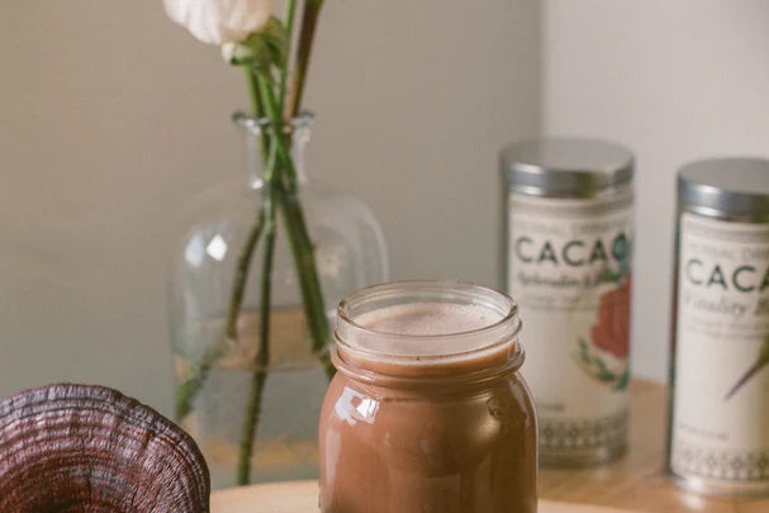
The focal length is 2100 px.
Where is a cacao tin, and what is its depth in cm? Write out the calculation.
Pixel: (740, 324)
Opposite edges: (732, 494), (748, 157)
Size in pixels = sqrt((748 - 732)^2 + (494 - 157)^2) = 337 px
Real size: about 15.0 cm
Distance from the camera = focal length * real size / size in pixels = 2100 * 15.0 / 337 = 93.5 cm
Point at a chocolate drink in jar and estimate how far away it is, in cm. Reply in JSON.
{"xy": [428, 466], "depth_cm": 73.7}
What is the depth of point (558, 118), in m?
1.150
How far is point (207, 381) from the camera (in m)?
0.948
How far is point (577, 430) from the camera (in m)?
1.007
